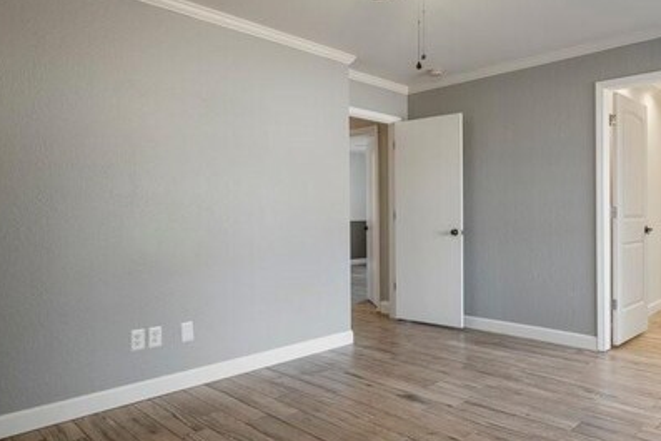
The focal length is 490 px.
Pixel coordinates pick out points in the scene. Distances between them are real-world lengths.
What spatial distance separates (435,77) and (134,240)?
10.0 ft

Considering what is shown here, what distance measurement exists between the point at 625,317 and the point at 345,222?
8.00 ft

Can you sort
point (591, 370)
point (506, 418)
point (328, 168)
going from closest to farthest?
1. point (506, 418)
2. point (591, 370)
3. point (328, 168)

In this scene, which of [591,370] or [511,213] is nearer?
[591,370]

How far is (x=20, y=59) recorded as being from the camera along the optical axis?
2651 millimetres

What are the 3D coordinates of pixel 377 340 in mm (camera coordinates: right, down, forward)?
(418, 1029, 4229)

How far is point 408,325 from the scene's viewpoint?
477 centimetres

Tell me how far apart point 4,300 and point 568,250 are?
12.4 ft

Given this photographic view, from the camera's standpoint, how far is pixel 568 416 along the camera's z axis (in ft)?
8.27

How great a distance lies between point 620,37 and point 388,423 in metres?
3.21

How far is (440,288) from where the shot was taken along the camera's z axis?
15.1ft

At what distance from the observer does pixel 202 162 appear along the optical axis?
10.7ft

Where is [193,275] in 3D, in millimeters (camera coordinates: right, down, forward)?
(-848, 346, 3237)

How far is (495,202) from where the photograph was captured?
436cm

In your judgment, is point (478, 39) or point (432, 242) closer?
point (478, 39)

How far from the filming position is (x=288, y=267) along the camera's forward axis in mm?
3725

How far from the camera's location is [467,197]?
4589 mm

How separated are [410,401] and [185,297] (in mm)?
1523

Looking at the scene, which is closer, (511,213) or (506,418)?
(506,418)

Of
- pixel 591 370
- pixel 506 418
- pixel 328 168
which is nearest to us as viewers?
pixel 506 418

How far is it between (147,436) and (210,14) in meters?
2.52

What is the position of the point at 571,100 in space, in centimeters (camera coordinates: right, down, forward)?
(199, -98, 383)

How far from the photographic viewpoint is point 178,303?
317cm
